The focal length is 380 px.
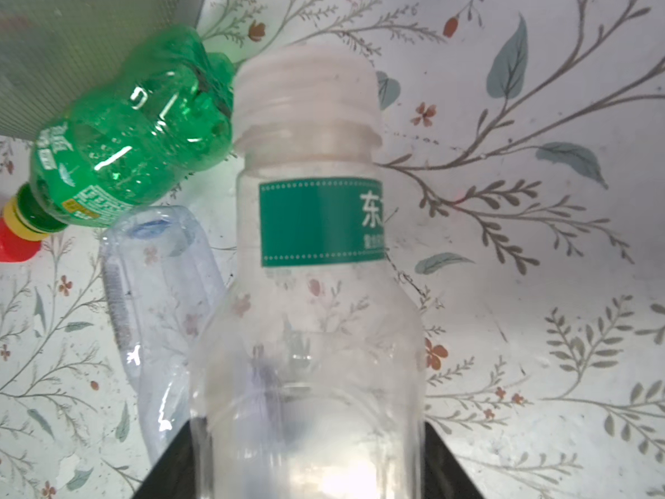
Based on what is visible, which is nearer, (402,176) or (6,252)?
(402,176)

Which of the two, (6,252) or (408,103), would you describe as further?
(6,252)

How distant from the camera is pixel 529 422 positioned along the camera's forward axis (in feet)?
0.54

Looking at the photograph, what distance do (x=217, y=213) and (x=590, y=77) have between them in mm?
187

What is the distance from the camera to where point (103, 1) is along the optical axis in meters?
0.17

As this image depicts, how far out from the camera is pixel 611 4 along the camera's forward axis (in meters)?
0.15

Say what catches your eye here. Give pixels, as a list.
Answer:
- green label (319, 224)

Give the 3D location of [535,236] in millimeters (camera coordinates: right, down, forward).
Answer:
(84, -6, 163)

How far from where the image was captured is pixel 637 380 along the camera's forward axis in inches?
6.04

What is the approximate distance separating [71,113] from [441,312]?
0.650 ft

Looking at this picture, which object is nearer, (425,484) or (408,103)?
(425,484)

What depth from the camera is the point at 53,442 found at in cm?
26.8

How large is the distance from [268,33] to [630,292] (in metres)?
0.20

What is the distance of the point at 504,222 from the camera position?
167mm

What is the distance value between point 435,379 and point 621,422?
0.07m

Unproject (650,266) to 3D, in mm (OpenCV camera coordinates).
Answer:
(120, 5, 151)

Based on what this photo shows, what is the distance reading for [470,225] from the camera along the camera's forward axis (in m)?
0.17

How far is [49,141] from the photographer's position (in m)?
0.17
